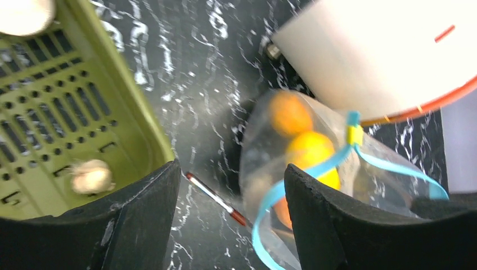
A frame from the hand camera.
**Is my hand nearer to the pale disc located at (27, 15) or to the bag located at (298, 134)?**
The bag

